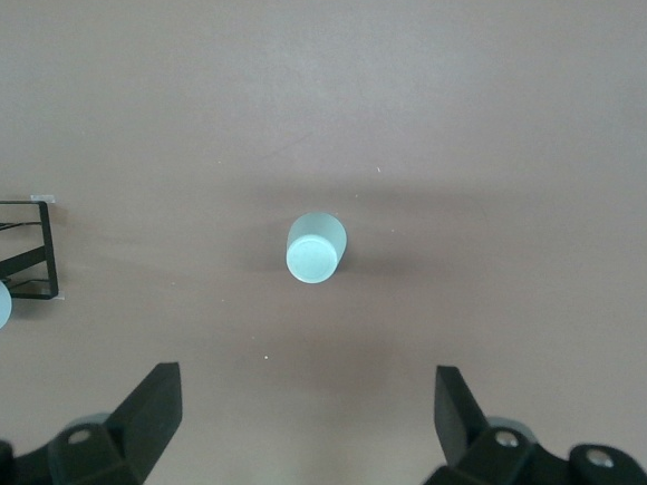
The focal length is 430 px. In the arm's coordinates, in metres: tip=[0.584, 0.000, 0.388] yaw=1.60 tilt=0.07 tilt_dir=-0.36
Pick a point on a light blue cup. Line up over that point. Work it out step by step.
Light blue cup: pixel (317, 234)
Where the gripper would land: (337, 209)
Offset right in the image ≈ -0.021 m
Offset up in the image ≈ -0.015 m
Image right, in the arm's axes = (cos(yaw), sin(yaw)) = (cos(1.60), sin(1.60)) = (-0.029, 1.000)
Image up, in the arm's axes = (-sin(yaw), cos(yaw)) = (-1.000, -0.029)
Move = offset right × image right + offset up × image up = -0.021 × (-0.029, 1.000) + (-0.015) × (-1.000, -0.029) = (0.016, -0.021) m
New position = tip + move = (0.584, 0.000) + (0.016, -0.021) = (0.600, -0.021) m
Length of the move = √(0.016² + (-0.021)²) = 0.026 m
Already lined up (within 0.02 m)? 0.026 ≥ 0.02, so no
